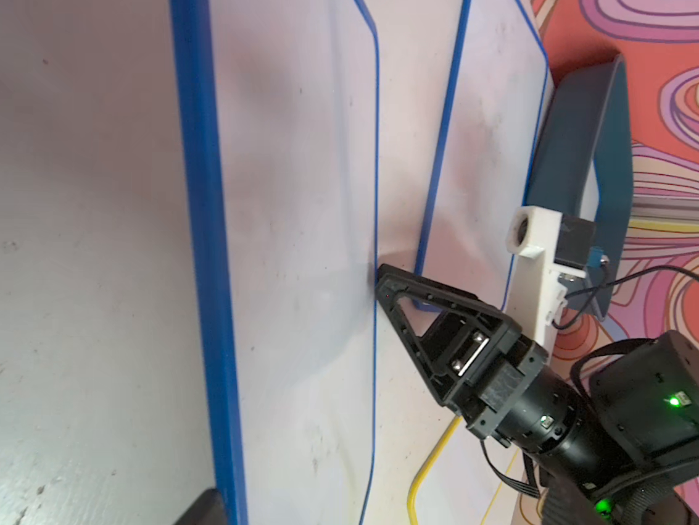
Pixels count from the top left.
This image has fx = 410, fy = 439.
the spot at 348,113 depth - 26 centimeters.
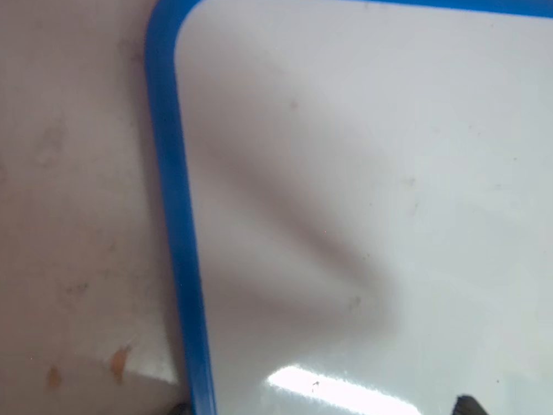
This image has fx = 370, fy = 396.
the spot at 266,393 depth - 10 centimeters.
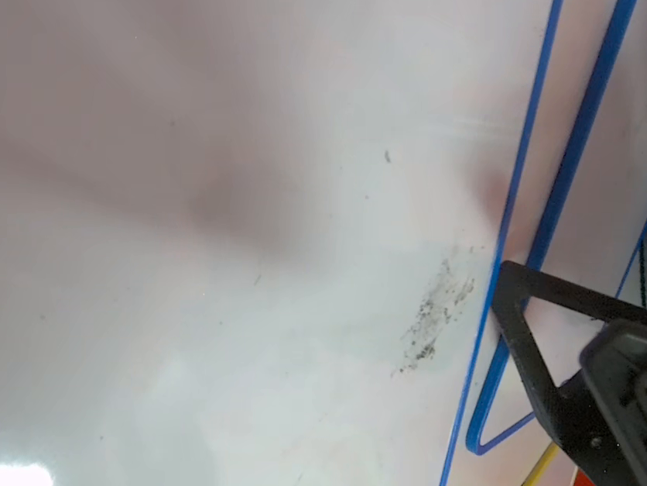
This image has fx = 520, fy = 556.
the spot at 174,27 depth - 9 centimeters.
